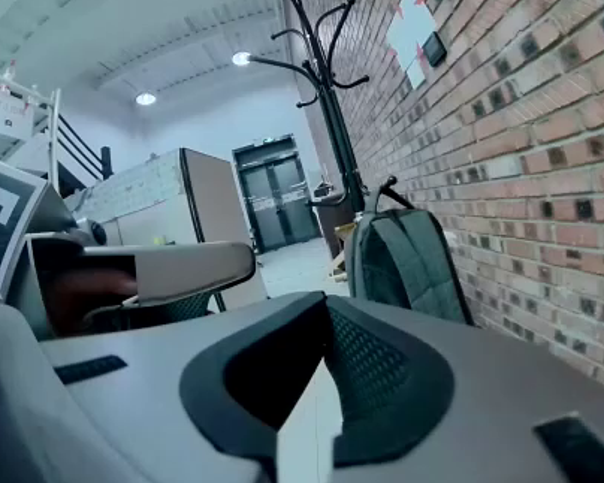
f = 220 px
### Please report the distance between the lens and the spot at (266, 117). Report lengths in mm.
Around 4779 mm.

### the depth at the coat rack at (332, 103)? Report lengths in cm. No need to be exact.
Around 52 cm.

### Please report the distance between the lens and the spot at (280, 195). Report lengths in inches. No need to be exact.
Around 207 in.

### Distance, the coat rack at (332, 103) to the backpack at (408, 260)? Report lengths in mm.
Around 436 mm.

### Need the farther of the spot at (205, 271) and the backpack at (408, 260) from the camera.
The backpack at (408, 260).

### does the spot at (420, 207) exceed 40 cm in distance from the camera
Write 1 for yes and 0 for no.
1

